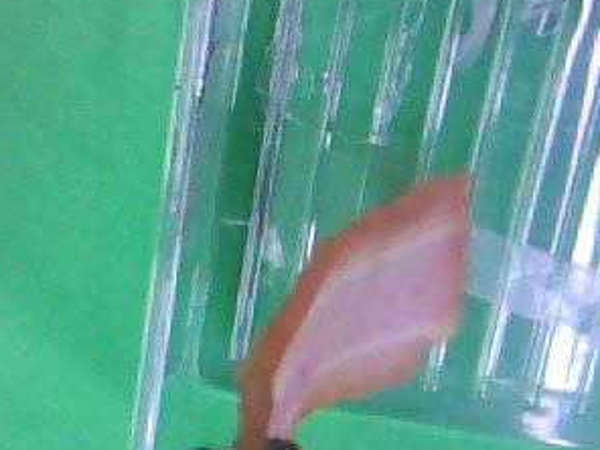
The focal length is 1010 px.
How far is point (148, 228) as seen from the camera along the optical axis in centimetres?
22.1

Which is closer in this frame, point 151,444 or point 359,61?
point 359,61

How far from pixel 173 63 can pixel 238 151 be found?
23 millimetres

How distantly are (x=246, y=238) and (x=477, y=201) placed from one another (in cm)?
5.0

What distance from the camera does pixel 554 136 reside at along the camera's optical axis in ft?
0.713

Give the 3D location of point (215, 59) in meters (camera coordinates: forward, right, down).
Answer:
(0.212, -0.018, -0.034)

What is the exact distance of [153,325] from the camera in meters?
0.227

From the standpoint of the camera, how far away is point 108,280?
0.224 meters

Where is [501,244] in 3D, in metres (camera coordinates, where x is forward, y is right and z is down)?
(0.223, 0.043, 0.004)

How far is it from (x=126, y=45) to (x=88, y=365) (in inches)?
2.88

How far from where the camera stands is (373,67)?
0.213m

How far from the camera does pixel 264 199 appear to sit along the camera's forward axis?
0.219 meters

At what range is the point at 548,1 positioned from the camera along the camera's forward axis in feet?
0.690

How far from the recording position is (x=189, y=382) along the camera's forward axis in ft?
0.755

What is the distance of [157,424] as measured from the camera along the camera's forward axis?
232mm

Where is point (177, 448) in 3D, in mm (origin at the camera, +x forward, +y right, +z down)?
(234, -29, 52)

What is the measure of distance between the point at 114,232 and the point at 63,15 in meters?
0.047

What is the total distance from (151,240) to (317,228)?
3.7 cm

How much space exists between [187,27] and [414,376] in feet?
0.299
